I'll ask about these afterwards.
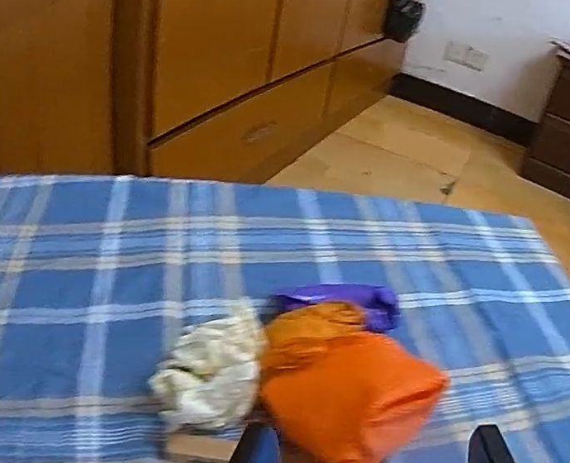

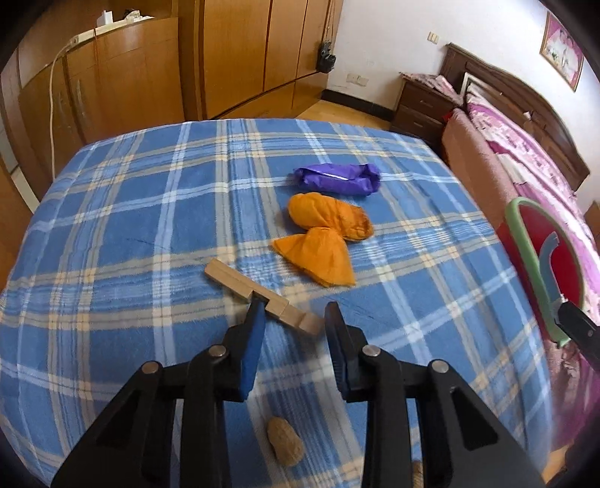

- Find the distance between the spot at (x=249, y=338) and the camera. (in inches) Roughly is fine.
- About 3 in
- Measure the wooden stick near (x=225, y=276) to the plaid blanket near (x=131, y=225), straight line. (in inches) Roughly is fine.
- About 4 in
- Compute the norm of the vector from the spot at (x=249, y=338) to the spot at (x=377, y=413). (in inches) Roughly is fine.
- About 2 in
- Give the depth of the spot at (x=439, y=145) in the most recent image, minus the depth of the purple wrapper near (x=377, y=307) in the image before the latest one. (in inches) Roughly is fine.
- 44 in
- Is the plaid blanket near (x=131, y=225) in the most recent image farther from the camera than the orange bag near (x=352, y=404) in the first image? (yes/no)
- No
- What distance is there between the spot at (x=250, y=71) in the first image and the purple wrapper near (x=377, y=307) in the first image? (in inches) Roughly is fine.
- About 36 in
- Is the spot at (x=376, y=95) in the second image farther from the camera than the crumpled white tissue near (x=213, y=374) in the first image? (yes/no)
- Yes
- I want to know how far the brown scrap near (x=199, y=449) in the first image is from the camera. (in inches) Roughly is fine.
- About 9 in
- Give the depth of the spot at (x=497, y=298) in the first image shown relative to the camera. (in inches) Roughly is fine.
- About 14 in
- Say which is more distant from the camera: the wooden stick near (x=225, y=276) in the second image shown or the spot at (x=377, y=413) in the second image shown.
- The wooden stick near (x=225, y=276) in the second image shown
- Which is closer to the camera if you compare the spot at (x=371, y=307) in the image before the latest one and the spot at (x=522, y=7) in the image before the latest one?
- The spot at (x=371, y=307) in the image before the latest one
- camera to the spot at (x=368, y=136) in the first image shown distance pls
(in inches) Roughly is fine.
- About 74 in
